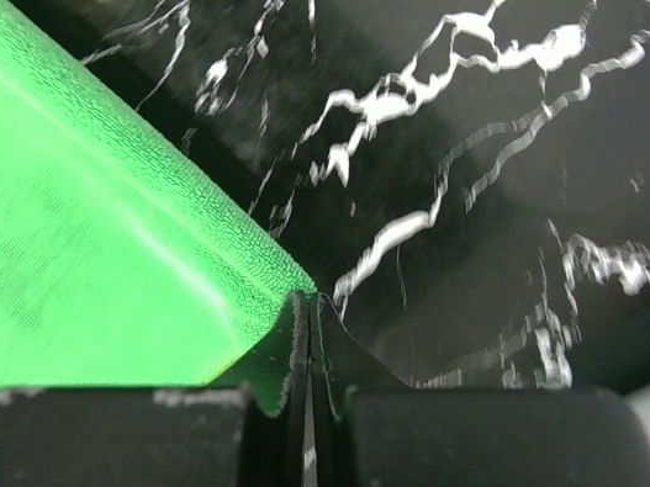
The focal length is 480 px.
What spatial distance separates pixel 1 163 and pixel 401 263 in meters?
0.154

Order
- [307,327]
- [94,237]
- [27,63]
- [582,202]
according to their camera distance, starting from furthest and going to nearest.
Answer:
[582,202], [94,237], [27,63], [307,327]

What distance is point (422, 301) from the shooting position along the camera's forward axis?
0.201 meters

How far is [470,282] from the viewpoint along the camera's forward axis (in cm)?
20.1

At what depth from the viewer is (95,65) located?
176 mm

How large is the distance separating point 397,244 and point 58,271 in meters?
0.131

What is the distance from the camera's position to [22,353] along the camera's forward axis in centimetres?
19.1

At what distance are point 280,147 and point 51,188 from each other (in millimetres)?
84

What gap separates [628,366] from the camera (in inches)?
8.36

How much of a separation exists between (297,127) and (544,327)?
0.133 meters

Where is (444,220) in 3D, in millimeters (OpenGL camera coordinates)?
(48, 9, -195)

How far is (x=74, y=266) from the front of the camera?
17.8cm

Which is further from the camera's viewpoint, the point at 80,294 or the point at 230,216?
the point at 80,294

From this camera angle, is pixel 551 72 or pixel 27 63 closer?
pixel 27 63

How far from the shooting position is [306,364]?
9.4 cm

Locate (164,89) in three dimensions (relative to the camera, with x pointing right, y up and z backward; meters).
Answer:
(-0.060, 0.058, -0.179)

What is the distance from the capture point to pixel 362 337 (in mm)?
202

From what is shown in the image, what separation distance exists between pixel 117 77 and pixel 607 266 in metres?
0.210

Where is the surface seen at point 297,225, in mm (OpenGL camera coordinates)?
(-11, 7, -192)

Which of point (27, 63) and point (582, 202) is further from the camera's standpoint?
point (582, 202)

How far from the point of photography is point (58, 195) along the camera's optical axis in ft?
0.557

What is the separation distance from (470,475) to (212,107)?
0.566 ft

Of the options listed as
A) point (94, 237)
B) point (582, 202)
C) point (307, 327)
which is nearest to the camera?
point (307, 327)
